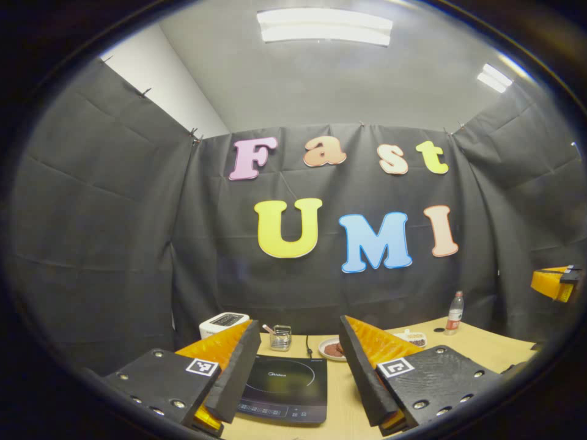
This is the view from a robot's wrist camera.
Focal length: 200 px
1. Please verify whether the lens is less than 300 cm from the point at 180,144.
yes
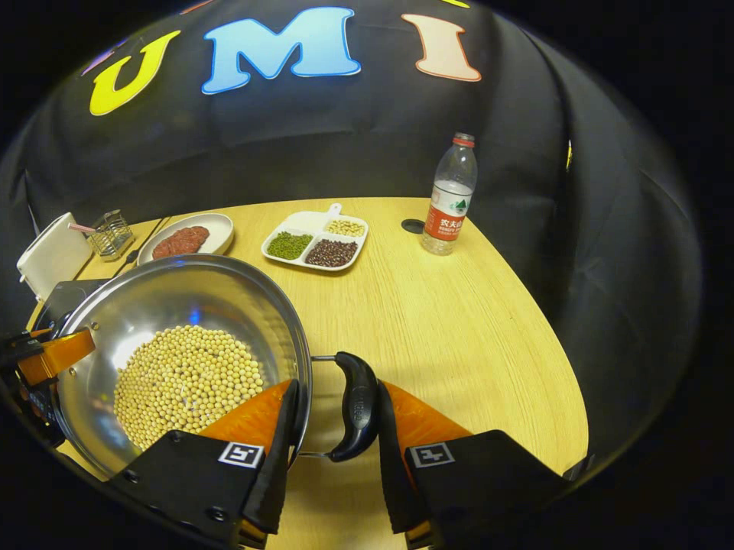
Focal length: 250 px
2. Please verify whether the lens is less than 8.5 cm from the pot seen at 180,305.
no
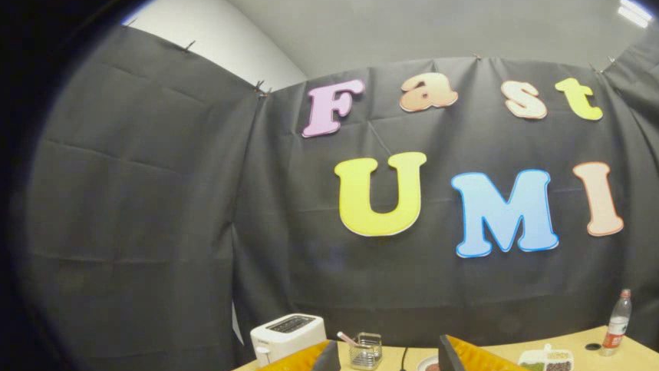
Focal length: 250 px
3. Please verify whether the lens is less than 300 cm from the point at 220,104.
yes
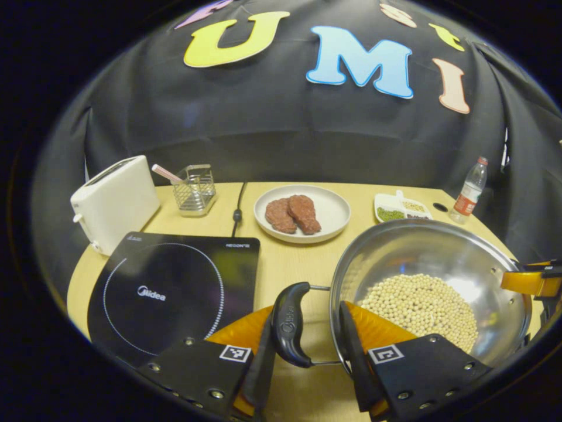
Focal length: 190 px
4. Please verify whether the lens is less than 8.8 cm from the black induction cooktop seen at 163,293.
no
